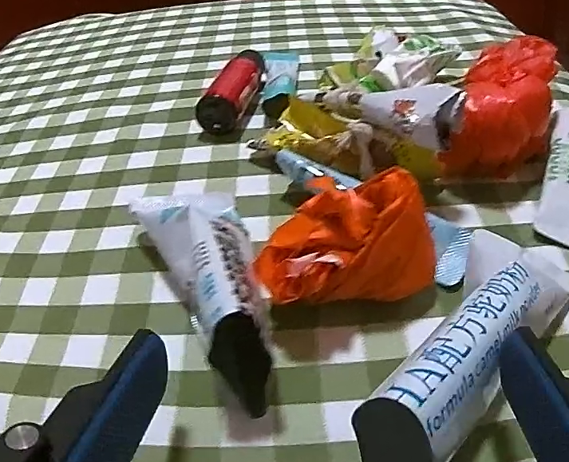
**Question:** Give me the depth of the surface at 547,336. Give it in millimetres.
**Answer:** About 145 mm

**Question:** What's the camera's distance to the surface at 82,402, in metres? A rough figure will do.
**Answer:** About 0.09 m

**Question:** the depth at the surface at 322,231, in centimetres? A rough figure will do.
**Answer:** About 15 cm

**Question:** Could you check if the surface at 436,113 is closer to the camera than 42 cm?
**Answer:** Yes

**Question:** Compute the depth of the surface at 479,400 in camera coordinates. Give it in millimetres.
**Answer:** About 106 mm

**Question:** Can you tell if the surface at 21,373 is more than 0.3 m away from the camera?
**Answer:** No

